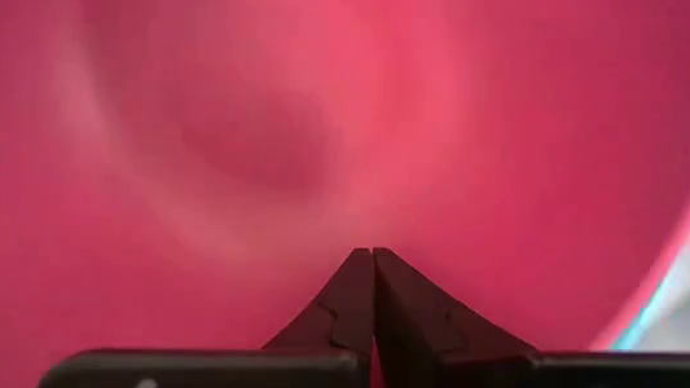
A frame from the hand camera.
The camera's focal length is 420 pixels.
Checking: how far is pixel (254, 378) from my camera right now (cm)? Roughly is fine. 3
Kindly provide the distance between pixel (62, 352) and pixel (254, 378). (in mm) 92
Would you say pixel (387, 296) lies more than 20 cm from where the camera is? No
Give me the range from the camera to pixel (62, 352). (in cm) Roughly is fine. 10
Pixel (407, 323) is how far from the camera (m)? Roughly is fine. 0.07
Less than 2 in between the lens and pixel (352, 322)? No
